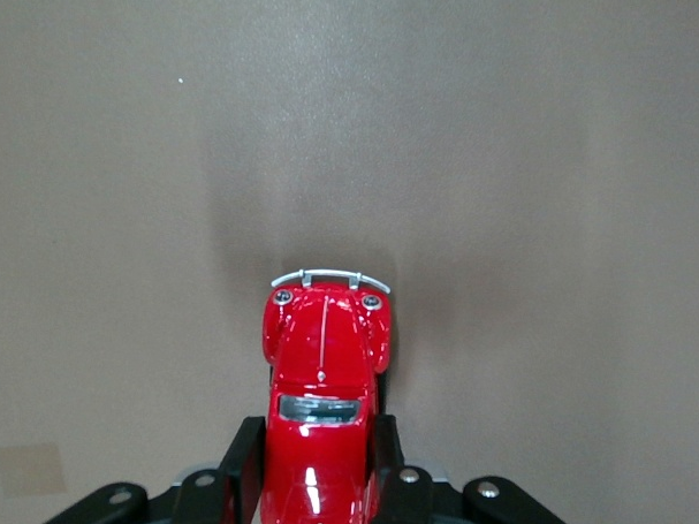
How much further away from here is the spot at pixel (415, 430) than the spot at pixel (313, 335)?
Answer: approximately 2.5 cm
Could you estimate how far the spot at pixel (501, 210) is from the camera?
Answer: approximately 16.0 cm
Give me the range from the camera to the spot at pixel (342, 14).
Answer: approximately 15.7 cm
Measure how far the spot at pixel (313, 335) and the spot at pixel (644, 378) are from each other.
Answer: approximately 12.3 cm
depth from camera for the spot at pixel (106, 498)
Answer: approximately 10.5 cm
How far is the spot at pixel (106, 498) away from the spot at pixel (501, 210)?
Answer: approximately 14.7 cm
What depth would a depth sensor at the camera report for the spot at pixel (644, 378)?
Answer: approximately 16.2 cm
